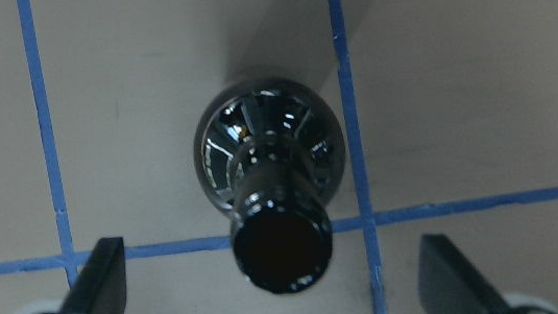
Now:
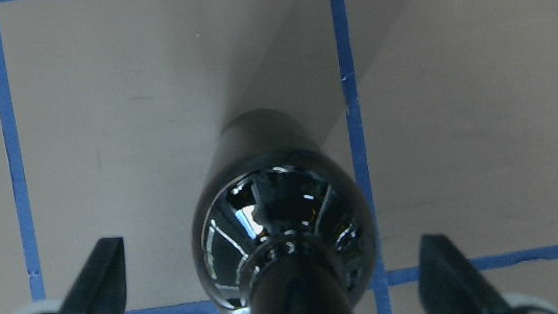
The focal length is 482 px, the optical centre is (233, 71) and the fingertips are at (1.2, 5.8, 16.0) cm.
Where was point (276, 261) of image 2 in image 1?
[260, 163]
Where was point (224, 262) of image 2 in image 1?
[219, 169]
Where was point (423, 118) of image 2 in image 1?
[408, 73]
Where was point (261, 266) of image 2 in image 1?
[243, 163]
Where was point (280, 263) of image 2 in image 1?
[263, 164]
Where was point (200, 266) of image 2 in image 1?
[204, 182]
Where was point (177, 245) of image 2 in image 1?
[186, 187]
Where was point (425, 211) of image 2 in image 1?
[408, 158]
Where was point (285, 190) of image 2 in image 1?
[269, 110]
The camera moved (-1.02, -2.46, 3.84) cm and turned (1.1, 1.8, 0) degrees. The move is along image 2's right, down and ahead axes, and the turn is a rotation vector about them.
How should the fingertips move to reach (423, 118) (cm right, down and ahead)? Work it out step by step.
Match in image 1: (408, 73)
Lens distortion: small
Corrected for the turn = (408, 73) rotated by (-1.1, -1.8, 0) degrees = (391, 82)
Shift in y = 82 - 118 = -36 px
Pixels from centre = 82 - 71 = 11 px
Depth = (focal length * move down - pixels from centre * move ahead) / shift = (482 * (-2.46) - 11 * 3.84) / (-36) = (-1185.72 - 42.24) / (-36) = -1227.96 / (-36) = 34.1 cm
Right of the camera = (x - centre x) * depth / focal length = (423 - 233) * 34.1 / 482 = 13.4 cm
Down from the camera = (y - centre y) * depth / focal length = (118 - 71) * 34.1 / 482 = 3.3 cm
Offset = (right, down, depth) - fingertips = (13.4, 3.3, 34.1) - (1.2, 5.8, 16.0) = (12.2, -2.5, 18.1) cm
Between the fingers? no
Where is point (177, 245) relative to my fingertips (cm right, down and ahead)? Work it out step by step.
Match in image 1: (186, 187)
Lens distortion: small
Corrected for the turn = (186, 187) rotated by (-1.1, -1.8, 0) degrees = (170, 197)
Shift in y = 197 - 245 = -48 px
Pixels from centre = 197 - 71 = 126 px
Depth = (focal length * move down - pixels from centre * move ahead) / shift = (482 * (-2.46) - 126 * 3.84) / (-48) = (-1185.72 - 483.84) / (-48) = -1669.56 / (-48) = 34.8 cm
Right of the camera = (x - centre x) * depth / focal length = (177 - 233) * 34.8 / 482 = -4.0 cm
Down from the camera = (y - centre y) * depth / focal length = (245 - 71) * 34.8 / 482 = 12.6 cm
Offset = (right, down, depth) - fingertips = (-4.0, 12.6, 34.8) - (1.2, 5.8, 16.0) = (-5.2, 6.8, 18.8) cm
Between the fingers? no
